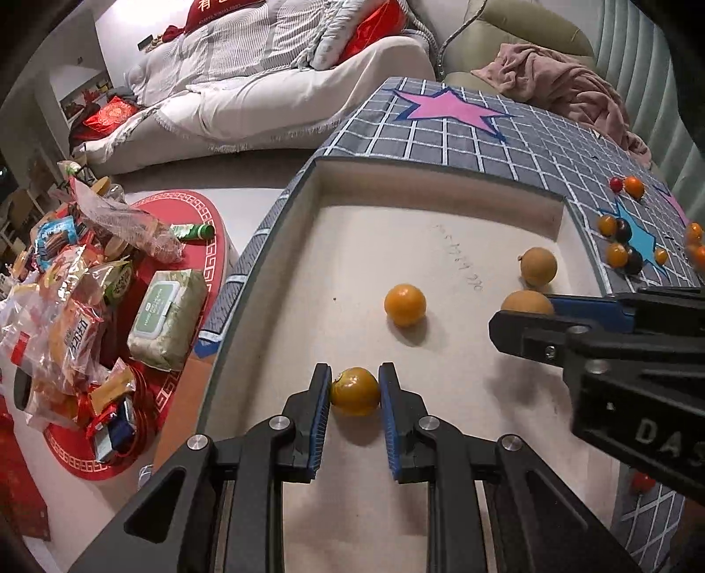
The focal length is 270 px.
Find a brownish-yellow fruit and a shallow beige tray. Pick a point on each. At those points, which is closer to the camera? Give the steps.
Brownish-yellow fruit: at (356, 388), depth ≈ 10.7 cm
Shallow beige tray: at (361, 229), depth ≈ 18.5 cm
Depths: 10.7 < 18.5
Answer: brownish-yellow fruit
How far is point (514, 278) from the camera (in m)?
0.158
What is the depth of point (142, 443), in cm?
24.5
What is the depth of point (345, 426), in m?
0.121
